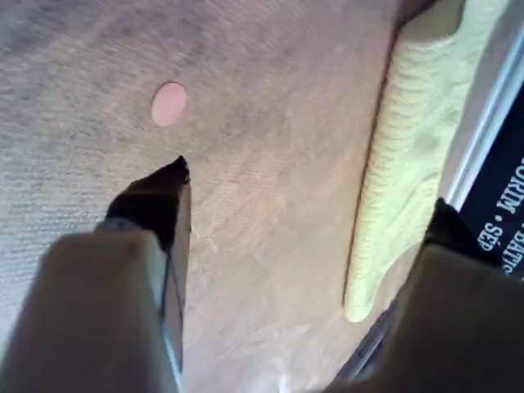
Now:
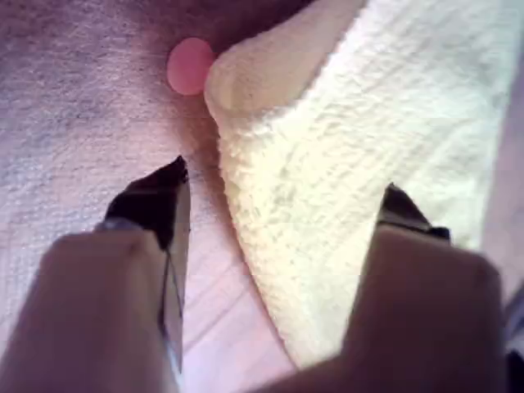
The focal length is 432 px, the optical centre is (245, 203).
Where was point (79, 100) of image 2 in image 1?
[85, 118]
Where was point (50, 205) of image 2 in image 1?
[39, 202]
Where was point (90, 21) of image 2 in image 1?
[109, 61]
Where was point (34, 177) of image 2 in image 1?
[35, 176]
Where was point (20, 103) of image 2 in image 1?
[43, 115]
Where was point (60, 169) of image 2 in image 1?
[56, 172]
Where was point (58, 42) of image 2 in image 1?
[84, 73]
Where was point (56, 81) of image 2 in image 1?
[73, 102]
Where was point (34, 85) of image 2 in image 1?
[57, 103]
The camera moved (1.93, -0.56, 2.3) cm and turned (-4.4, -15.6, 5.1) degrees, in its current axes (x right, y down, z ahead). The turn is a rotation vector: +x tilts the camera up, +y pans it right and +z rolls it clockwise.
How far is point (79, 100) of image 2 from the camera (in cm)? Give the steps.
Same point in image 1: (85, 118)
Lens distortion: small
With the camera's turn undone = (85, 118) rotated by (4.4, 15.6, -5.1) degrees = (200, 98)
Disparity in x = 200 - 79 = 121 px
Pixels from centre = 200 - 245 = -45 px
Depth = (focal length * move right - pixels from centre * move ahead) / disparity = (432 * 1.93 - (-45) * 2.3) / 121 = (833.76 - (-103.5)) / 121 = 937.26 / 121 = 7.7 cm
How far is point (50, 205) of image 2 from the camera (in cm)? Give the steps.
Same point in image 1: (39, 202)
Lens distortion: small
With the camera's turn undone = (39, 202) rotated by (4.4, 15.6, -5.1) degrees = (169, 182)
Disparity in x = 169 - 50 = 119 px
Pixels from centre = 169 - 245 = -76 px
Depth = (focal length * move right - pixels from centre * move ahead) / disparity = (432 * 1.93 - (-76) * 2.3) / 119 = (833.76 - (-174.8)) / 119 = 1008.56 / 119 = 8.5 cm
